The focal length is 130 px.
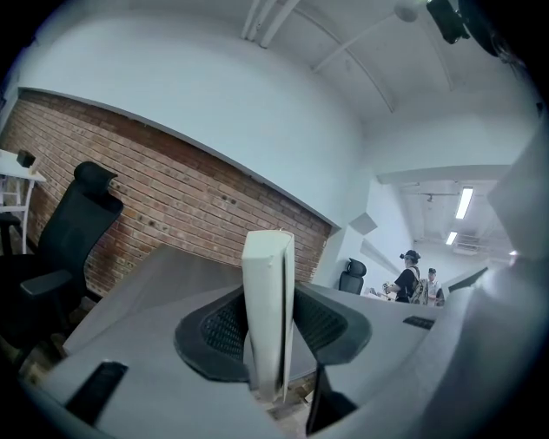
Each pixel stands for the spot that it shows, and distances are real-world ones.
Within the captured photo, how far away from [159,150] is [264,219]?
0.83 m

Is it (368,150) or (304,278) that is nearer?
(304,278)

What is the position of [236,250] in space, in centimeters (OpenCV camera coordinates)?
(-25.4, 20.8, 85.0)

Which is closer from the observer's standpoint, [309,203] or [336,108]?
[309,203]

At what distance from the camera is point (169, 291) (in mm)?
319

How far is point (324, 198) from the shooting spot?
1.04 meters

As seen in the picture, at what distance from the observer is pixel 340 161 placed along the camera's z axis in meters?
1.13

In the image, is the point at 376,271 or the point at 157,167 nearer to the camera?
the point at 157,167

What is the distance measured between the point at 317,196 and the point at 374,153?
1.01 m

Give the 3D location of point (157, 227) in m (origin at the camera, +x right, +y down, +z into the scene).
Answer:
(-0.681, 0.046, 0.613)

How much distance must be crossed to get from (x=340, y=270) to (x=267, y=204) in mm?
908

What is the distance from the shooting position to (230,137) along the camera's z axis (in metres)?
0.67

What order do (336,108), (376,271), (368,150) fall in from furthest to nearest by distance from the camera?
(376,271) > (368,150) > (336,108)

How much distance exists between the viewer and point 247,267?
0.07 meters

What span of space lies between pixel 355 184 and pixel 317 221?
1.902ft

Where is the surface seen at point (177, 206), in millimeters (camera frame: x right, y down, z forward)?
(-569, -81, 666)

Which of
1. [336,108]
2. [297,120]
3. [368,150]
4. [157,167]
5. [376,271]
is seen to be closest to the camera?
[157,167]

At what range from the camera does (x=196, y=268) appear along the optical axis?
56.1 cm

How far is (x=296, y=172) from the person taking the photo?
89.3cm

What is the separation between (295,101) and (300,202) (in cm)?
85.6

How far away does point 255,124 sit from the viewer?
2.404 feet

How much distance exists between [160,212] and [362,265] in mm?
1683

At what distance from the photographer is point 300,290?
84 millimetres
